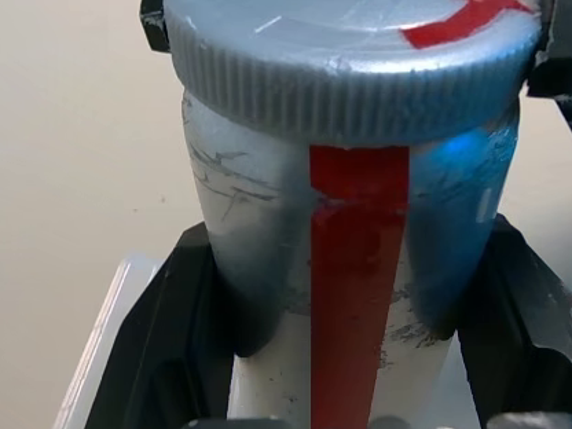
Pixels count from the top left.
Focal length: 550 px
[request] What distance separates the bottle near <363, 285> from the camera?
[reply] 8.2 centimetres.
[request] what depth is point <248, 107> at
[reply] 6.8 centimetres.
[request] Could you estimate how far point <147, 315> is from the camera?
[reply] 8.8 centimetres.
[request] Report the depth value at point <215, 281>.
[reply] 9.9 centimetres.
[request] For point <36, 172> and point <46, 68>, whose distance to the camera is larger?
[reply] Point <46, 68>.
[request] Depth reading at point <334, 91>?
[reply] 6.2 centimetres.
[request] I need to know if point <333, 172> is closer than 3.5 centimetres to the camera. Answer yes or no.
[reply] No.
